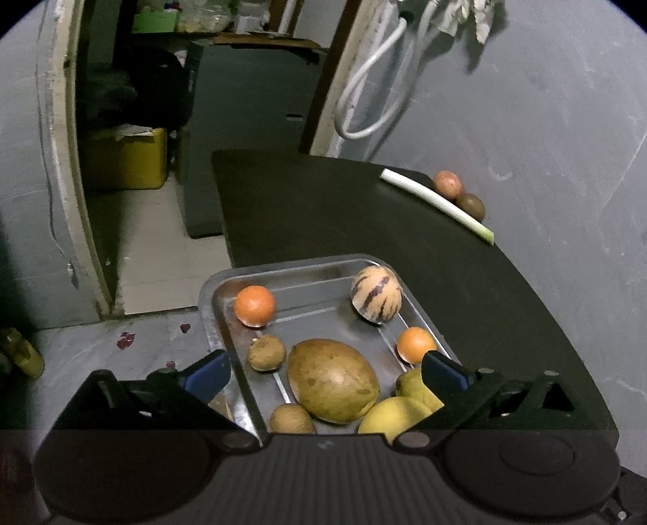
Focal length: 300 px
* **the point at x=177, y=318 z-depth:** 1.032 m
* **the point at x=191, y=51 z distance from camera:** 0.874 m
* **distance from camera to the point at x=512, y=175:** 0.471 m
